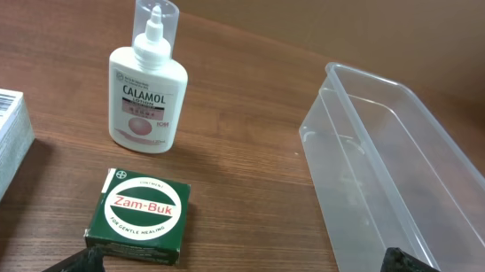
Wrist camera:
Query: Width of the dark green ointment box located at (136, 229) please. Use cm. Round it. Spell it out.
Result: Six centimetres
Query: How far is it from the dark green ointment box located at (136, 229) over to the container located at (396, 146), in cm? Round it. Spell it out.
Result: Thirty-three centimetres
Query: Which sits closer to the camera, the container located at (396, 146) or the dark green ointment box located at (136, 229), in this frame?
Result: The dark green ointment box
